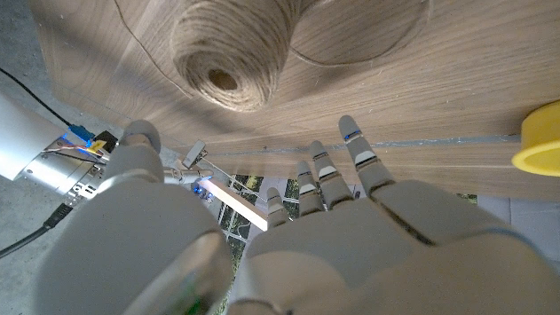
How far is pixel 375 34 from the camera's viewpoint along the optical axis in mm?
185

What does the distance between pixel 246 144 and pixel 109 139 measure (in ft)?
1.04

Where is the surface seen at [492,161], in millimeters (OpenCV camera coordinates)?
(337, 7, 322)

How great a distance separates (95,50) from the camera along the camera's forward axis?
0.33 metres

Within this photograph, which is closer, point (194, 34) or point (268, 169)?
point (194, 34)

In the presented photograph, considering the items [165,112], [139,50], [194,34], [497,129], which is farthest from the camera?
[165,112]

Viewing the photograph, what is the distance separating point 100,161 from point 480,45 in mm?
454

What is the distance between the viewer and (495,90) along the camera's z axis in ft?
0.68

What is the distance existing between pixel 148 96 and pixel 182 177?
238 mm

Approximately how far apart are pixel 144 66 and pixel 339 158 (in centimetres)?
42.6

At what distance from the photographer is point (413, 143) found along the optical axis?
335 millimetres

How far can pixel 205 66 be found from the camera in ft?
0.39

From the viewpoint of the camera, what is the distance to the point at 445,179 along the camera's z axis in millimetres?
431

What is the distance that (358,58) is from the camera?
8.39 inches

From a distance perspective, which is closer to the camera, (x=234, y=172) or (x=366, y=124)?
(x=366, y=124)

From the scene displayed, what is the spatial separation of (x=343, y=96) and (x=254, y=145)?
1.083 ft

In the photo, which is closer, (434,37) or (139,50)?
(434,37)

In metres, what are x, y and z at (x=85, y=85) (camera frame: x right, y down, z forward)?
(-0.490, -0.166, 0.490)

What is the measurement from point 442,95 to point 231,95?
0.772 ft

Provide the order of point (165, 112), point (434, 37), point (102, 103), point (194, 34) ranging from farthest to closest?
point (102, 103)
point (165, 112)
point (434, 37)
point (194, 34)

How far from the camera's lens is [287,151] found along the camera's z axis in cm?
52.7

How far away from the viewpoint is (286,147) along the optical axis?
509mm

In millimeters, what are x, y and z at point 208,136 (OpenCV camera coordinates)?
(-218, -59, 595)
